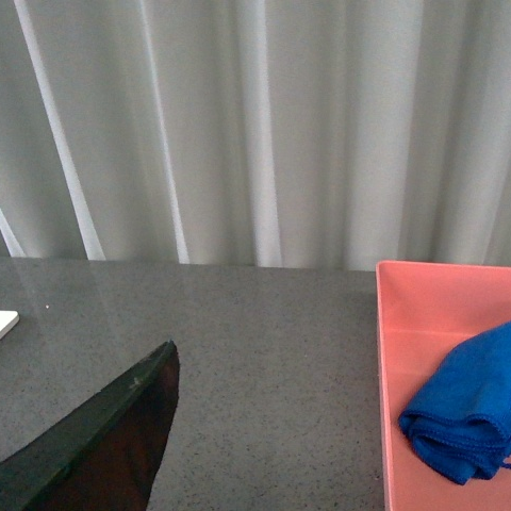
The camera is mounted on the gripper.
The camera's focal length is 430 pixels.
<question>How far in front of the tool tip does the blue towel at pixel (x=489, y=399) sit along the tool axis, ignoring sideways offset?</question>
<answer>18.7cm</answer>
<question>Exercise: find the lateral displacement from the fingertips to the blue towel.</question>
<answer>Right 14.8cm</answer>
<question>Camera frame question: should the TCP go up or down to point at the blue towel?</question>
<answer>Down</answer>
